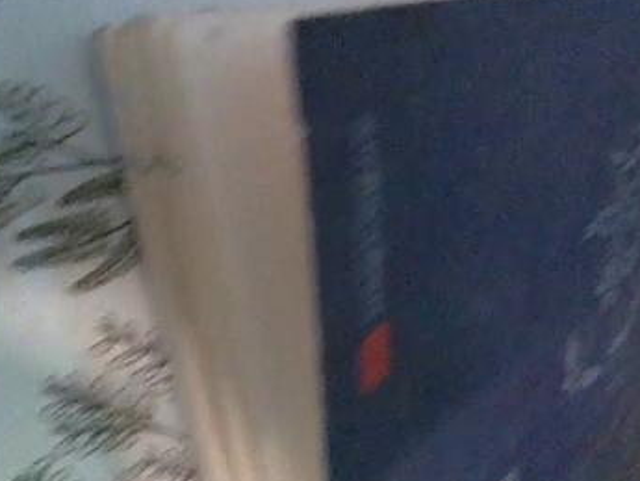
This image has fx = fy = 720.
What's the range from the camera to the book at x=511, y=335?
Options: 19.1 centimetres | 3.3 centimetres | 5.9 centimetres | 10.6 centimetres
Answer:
10.6 centimetres
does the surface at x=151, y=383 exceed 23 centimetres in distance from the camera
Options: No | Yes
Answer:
No
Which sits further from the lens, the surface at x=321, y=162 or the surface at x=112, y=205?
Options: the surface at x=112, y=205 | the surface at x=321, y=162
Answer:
the surface at x=112, y=205
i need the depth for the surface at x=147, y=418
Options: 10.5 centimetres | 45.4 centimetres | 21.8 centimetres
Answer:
10.5 centimetres
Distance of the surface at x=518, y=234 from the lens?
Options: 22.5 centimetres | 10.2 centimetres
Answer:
10.2 centimetres
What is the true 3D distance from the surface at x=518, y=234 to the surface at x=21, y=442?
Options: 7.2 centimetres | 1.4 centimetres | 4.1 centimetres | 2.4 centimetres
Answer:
7.2 centimetres
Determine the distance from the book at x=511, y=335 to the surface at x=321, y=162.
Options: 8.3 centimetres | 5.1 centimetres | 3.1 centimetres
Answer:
5.1 centimetres
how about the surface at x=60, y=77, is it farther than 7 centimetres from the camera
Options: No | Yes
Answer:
Yes
